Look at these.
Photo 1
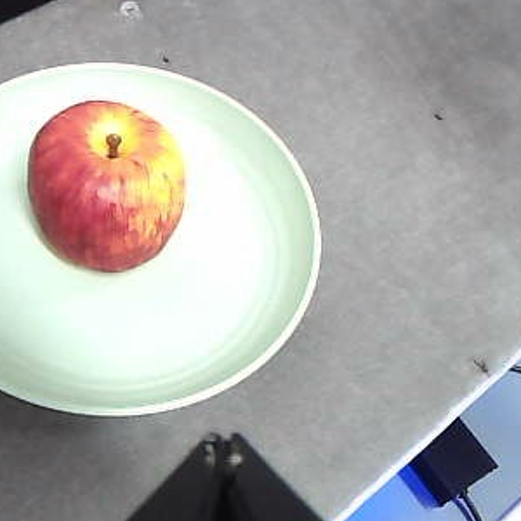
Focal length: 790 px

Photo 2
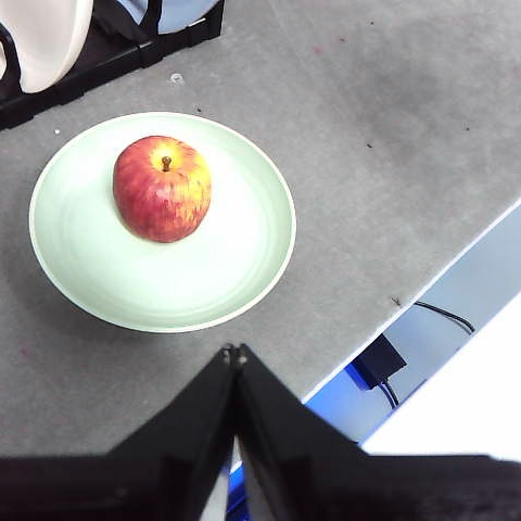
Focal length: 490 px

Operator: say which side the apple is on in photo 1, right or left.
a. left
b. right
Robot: a.
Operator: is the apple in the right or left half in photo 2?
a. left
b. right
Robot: a.
